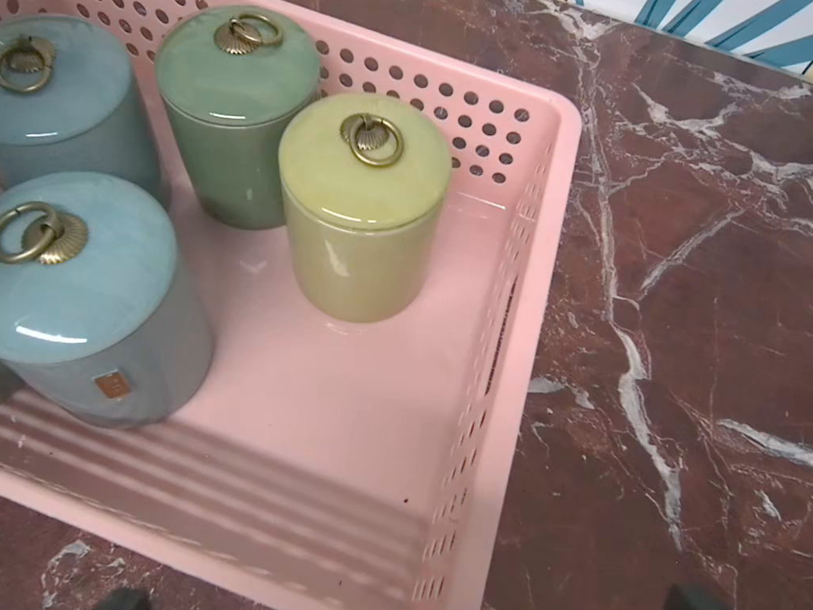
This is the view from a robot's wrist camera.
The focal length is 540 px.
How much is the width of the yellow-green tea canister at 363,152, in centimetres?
Roughly 7.1 centimetres
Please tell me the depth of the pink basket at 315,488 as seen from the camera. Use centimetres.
Roughly 26.1 centimetres
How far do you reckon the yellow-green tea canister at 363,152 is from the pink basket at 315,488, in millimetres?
Roughly 149 millimetres
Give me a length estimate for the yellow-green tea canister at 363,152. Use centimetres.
Roughly 10.8 centimetres
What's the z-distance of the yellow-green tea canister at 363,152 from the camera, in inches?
Roughly 9.1 inches
